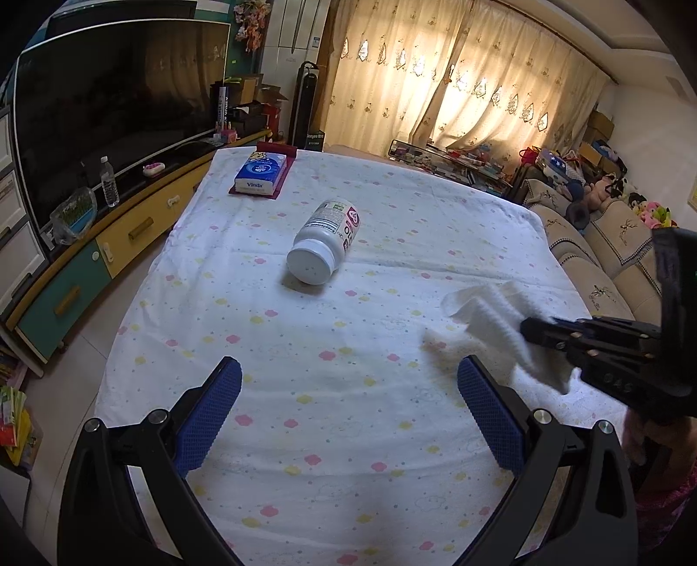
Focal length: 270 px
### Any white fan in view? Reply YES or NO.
NO.

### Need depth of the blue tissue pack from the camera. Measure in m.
0.311 meters.

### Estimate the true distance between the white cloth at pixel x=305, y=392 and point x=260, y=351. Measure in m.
0.044 meters.

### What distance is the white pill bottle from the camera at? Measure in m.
0.217 meters.

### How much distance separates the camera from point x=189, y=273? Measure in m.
0.212 meters.

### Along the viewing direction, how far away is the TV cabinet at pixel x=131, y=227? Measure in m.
0.901 meters.

